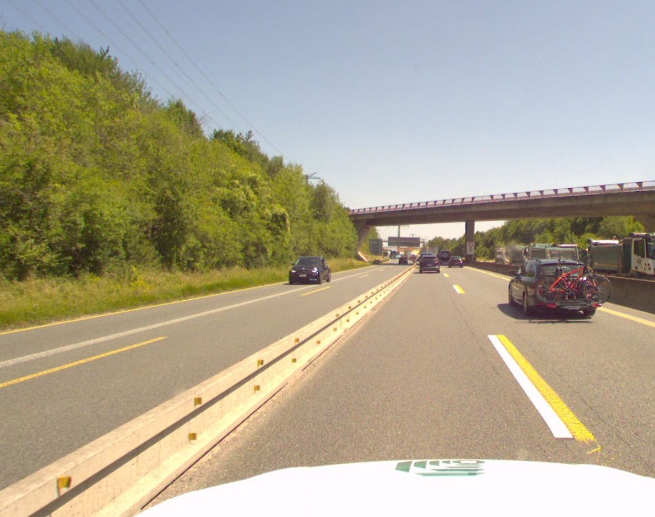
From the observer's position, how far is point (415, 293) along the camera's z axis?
21.7m

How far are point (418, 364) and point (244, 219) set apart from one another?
113 ft

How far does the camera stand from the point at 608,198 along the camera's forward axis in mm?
58326

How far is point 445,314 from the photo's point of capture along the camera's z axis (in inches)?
539

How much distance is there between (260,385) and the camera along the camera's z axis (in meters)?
5.99

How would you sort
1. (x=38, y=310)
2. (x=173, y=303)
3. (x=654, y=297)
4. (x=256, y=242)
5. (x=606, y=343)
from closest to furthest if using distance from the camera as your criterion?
(x=606, y=343), (x=654, y=297), (x=38, y=310), (x=173, y=303), (x=256, y=242)

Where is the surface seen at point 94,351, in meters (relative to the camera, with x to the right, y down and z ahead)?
(-3.69, 1.51, 10.06)

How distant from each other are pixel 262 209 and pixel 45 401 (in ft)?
125

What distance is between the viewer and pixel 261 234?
40.4 metres

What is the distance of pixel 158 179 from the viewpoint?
1146 inches

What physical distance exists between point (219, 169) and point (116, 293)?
912 inches

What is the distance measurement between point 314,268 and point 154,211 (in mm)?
8747

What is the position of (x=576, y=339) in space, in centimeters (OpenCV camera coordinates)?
(441, 143, 904)

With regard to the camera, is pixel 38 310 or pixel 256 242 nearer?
pixel 38 310

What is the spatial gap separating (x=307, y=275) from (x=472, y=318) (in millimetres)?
19853

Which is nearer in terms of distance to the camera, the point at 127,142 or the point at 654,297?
the point at 654,297

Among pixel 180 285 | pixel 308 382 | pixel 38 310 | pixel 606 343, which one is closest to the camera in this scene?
pixel 308 382

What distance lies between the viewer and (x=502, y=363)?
727 cm

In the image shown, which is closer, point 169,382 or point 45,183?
point 169,382

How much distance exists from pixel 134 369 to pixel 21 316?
27.1ft

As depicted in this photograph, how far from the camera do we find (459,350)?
8.69 metres

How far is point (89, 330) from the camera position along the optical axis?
1301cm

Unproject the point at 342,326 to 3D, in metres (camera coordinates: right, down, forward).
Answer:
(0.39, 1.32, 11.08)
